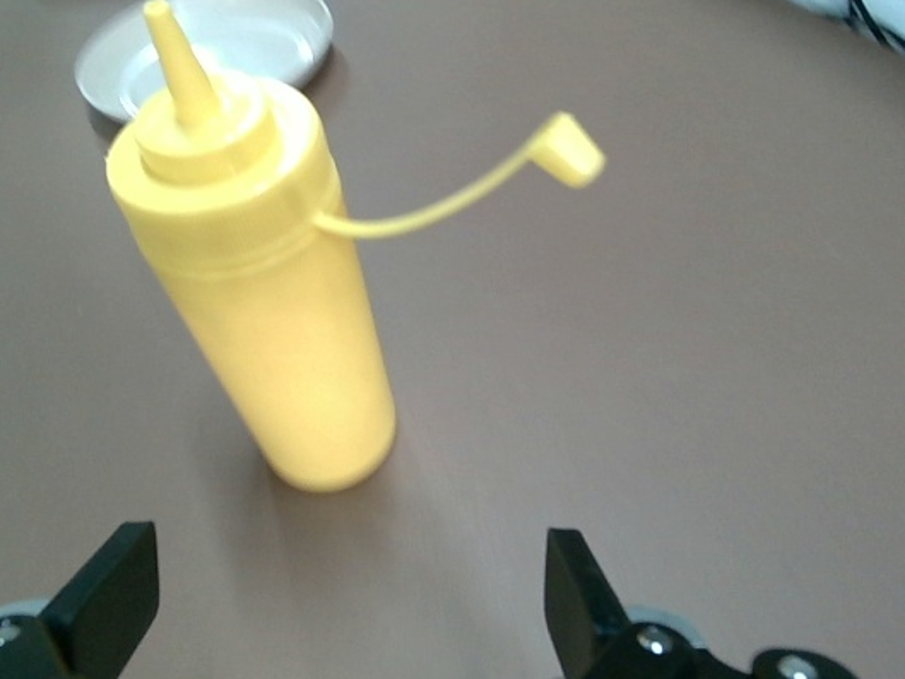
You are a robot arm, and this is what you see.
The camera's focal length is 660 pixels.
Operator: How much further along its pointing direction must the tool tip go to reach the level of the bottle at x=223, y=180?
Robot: Roughly 1.3cm
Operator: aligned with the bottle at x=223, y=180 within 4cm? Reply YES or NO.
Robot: NO
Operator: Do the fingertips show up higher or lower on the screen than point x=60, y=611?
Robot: Higher
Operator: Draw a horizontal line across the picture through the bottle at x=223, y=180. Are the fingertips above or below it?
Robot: Below
